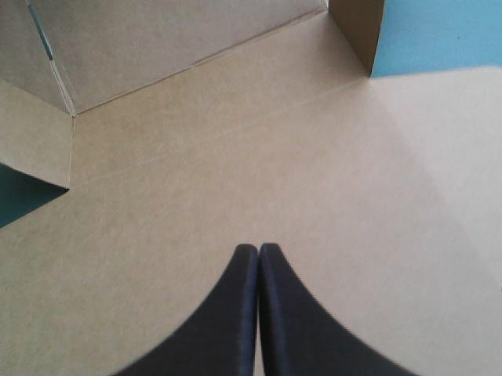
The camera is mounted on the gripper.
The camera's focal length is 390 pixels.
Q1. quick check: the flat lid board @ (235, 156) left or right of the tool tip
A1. left

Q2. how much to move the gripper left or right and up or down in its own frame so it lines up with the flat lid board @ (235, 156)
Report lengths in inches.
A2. 0.6 left and 1.5 down

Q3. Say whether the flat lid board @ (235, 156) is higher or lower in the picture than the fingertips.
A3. higher

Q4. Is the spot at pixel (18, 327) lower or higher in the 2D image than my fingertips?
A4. lower

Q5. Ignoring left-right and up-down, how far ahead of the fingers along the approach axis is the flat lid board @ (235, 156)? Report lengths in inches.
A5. 8.7

